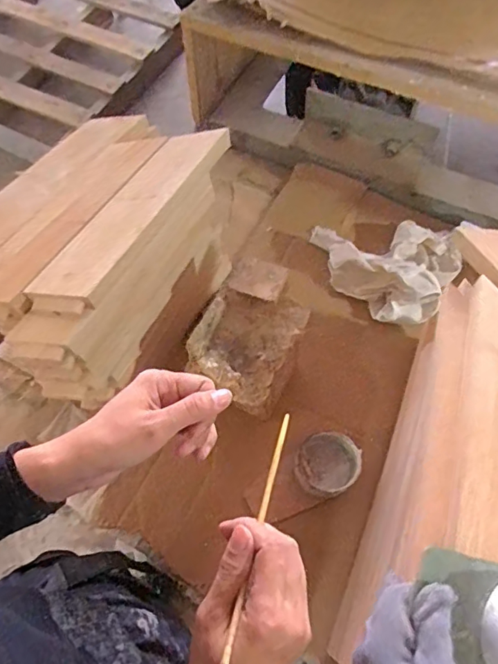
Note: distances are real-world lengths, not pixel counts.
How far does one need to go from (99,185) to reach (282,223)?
0.359 metres

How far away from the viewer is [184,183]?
0.549 m

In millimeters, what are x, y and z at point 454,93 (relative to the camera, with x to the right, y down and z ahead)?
(274, -318, 645)

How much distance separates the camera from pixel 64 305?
49.8 cm

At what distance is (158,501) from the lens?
2.219ft

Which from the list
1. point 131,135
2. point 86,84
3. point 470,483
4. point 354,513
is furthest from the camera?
point 86,84

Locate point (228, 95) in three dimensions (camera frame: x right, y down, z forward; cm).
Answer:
(-4.0, -45.9, 93.7)

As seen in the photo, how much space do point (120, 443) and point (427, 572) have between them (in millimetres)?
234

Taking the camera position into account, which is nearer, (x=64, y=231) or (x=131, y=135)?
(x=64, y=231)

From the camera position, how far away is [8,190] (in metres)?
0.551

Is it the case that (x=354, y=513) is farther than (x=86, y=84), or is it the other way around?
(x=86, y=84)

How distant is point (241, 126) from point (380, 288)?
0.433m

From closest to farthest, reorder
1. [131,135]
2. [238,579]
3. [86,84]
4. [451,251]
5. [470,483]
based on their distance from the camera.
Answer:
[238,579], [470,483], [131,135], [451,251], [86,84]

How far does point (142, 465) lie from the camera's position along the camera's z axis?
68.7 centimetres

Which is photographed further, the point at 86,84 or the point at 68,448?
the point at 86,84

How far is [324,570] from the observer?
25.11 inches

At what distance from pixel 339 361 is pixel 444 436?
29.0cm

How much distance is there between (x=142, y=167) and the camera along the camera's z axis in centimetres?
55.7

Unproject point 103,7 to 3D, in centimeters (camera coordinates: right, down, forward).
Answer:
(-54.6, -121.9, 181.6)

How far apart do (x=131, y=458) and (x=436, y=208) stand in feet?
2.217

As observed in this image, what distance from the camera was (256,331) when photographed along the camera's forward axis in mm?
625

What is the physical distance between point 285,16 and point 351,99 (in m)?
0.175

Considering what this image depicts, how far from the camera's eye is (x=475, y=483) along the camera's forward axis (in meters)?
0.404
